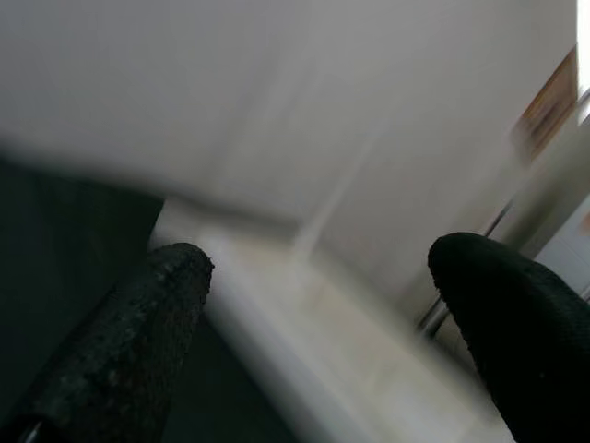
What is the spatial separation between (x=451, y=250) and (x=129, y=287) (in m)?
0.073

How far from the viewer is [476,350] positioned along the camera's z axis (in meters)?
0.079

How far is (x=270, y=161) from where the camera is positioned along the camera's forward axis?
2.625ft

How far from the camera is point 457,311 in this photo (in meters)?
0.087

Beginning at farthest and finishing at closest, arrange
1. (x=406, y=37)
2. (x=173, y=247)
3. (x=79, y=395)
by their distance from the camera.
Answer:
(x=406, y=37) → (x=173, y=247) → (x=79, y=395)

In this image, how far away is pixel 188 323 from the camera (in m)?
0.085

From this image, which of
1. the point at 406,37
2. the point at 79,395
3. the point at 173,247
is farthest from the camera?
the point at 406,37

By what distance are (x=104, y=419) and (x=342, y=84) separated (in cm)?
82.9

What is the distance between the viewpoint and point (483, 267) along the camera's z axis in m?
0.080

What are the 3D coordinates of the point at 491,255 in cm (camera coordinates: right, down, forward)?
(4.3, 0.7, 8.1)

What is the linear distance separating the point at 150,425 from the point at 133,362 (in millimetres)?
16

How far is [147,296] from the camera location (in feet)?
0.219

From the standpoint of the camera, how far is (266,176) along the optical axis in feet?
2.653

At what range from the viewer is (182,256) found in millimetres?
85

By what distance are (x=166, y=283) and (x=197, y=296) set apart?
2.0 cm

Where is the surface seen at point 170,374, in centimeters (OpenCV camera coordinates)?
(-2.5, 3.0, 7.5)

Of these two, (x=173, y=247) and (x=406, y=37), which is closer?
(x=173, y=247)

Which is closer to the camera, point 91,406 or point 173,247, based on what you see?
point 91,406

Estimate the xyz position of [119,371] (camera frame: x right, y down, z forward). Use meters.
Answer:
(-0.027, 0.023, 0.057)

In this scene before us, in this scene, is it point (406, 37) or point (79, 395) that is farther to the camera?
point (406, 37)

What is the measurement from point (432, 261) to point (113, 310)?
3.00 inches

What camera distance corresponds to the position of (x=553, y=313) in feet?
0.202
